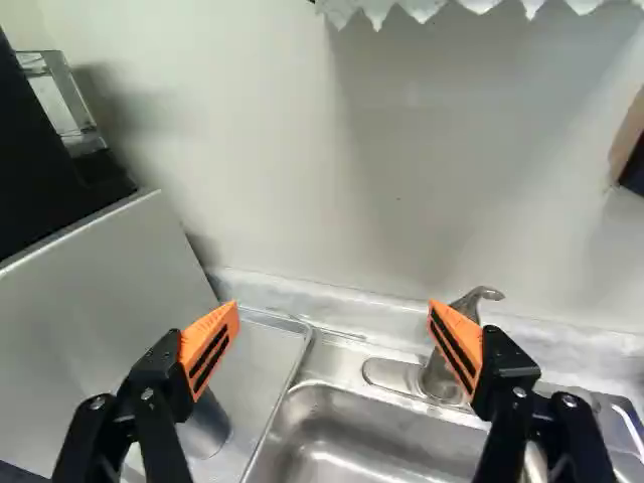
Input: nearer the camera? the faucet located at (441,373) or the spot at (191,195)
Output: The faucet located at (441,373)
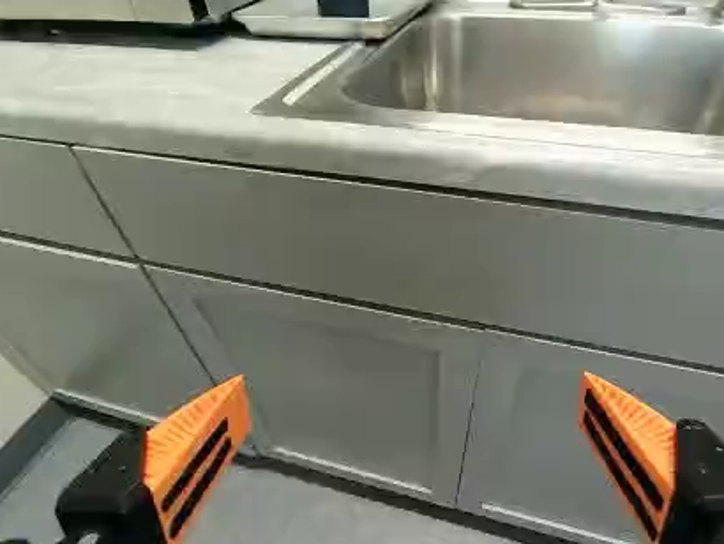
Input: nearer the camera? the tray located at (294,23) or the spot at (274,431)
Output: The tray located at (294,23)
